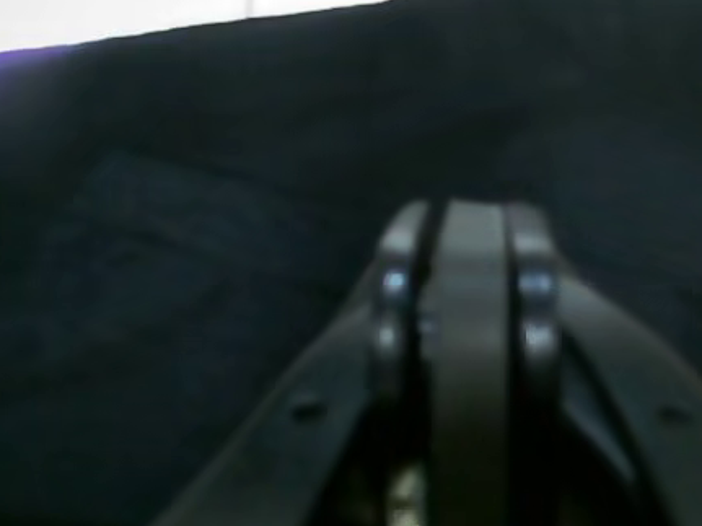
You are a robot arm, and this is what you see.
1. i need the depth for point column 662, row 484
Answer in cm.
Looks like 7.1 centimetres.
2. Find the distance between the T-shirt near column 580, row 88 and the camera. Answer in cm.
Depth: 17.9 centimetres.
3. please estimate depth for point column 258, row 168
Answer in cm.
18.3 centimetres, roughly.
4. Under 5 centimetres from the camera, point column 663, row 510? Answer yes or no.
No.
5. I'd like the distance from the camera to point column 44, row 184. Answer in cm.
18.8 centimetres, roughly.
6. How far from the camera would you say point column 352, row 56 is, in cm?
18.5 centimetres, roughly.
